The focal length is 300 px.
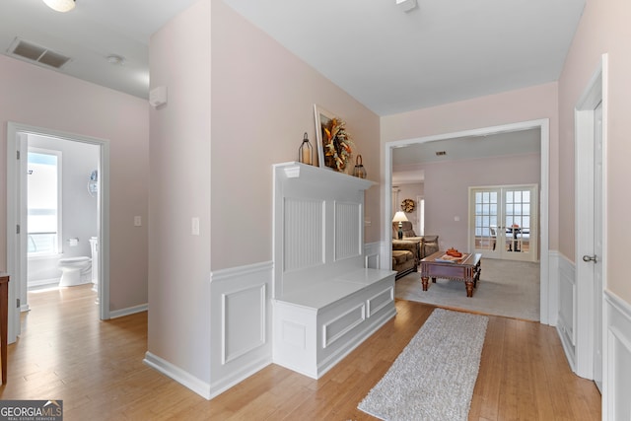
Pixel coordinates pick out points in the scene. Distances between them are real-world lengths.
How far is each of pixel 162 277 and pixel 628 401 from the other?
2.79 meters

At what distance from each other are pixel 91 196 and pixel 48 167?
2.55 ft

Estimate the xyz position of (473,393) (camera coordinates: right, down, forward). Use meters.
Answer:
(1.07, 1.23, 2.02)

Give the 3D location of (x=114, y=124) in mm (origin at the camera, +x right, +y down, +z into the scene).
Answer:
(-2457, -1050, 3680)

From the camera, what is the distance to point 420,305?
402 cm

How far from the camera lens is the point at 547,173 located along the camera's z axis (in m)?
3.36

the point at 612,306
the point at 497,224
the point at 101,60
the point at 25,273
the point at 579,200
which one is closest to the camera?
the point at 612,306

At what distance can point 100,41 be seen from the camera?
2623 mm

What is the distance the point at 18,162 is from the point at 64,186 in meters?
2.70

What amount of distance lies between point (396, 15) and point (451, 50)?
803mm

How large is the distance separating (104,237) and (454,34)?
4190 millimetres

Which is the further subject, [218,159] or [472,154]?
[472,154]

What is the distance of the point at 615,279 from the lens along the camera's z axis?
1467mm

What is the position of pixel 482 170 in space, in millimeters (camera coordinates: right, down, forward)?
(4540, -1098, 8164)

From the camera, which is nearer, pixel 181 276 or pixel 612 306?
pixel 612 306

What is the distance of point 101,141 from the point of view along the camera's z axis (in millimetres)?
3547

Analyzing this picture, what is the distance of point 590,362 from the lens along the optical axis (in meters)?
2.19

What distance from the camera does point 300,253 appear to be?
2.83m

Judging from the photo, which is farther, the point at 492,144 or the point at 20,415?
the point at 492,144

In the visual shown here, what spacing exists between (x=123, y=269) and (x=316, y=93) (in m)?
3.11

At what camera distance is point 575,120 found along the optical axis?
2.38m

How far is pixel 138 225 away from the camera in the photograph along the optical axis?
3873 mm

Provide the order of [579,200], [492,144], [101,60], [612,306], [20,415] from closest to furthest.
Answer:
[612,306] < [20,415] < [579,200] < [101,60] < [492,144]
